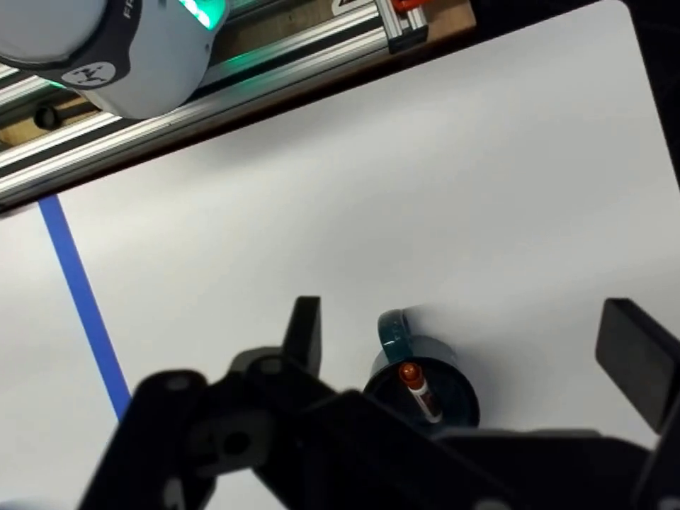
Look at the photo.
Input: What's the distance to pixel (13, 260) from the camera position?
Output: 0.577 metres
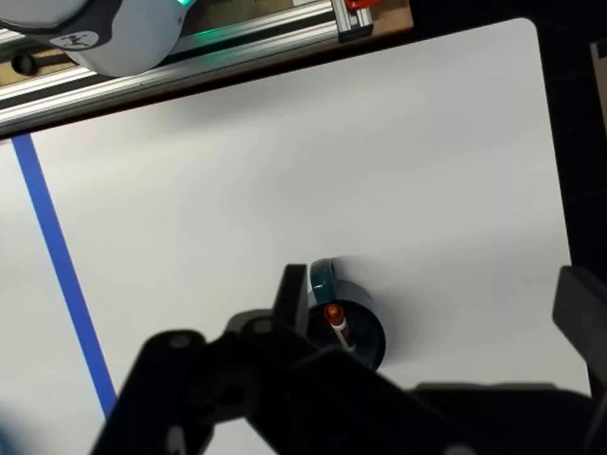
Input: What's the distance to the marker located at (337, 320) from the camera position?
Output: 0.479 metres
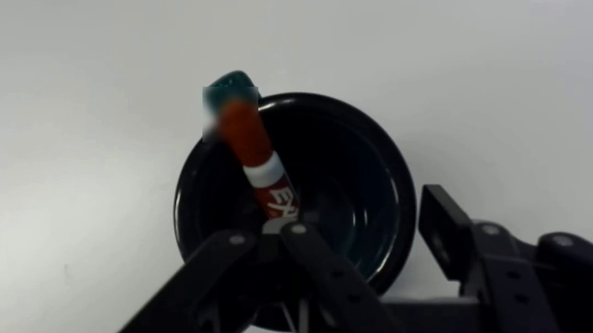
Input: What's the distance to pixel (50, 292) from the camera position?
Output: 0.249 metres
